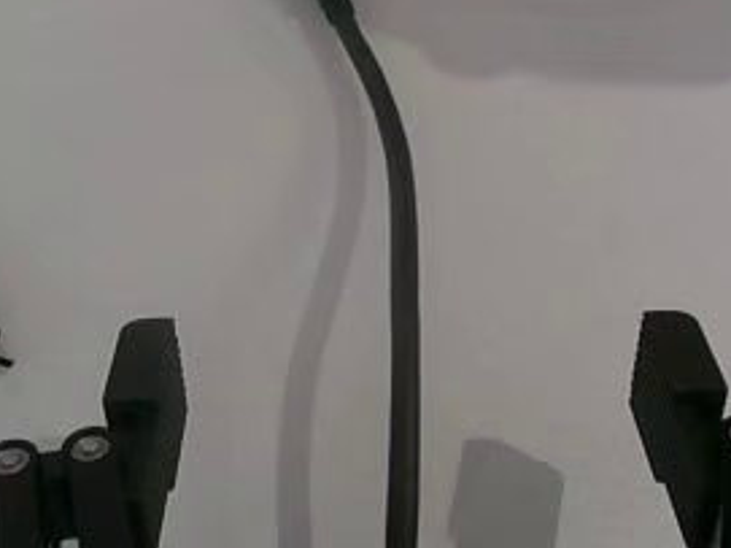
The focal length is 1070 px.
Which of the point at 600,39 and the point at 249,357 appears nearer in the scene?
the point at 249,357

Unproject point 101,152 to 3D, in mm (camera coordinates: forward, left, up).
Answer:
(213, 53, 24)

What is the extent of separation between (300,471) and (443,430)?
0.086ft

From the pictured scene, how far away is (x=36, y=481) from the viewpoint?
0.144 m

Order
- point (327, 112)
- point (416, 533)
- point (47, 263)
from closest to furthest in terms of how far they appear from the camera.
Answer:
point (416, 533) < point (47, 263) < point (327, 112)

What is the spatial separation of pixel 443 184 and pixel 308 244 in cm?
3.1

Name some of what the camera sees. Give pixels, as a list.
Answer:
- cable (400,220)

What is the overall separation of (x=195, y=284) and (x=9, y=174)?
0.148 ft

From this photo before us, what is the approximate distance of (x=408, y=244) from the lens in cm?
20.4

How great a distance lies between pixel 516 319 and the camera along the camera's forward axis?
0.200 meters

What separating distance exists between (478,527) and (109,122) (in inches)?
4.30

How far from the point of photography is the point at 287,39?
0.764 feet

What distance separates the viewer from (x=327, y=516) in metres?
0.177

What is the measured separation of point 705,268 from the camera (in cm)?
21.0

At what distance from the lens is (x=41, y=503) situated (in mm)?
143

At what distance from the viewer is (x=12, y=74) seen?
0.222 m

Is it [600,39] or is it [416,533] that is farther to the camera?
[600,39]

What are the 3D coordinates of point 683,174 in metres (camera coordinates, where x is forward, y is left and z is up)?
(0.222, -0.067, 0.021)
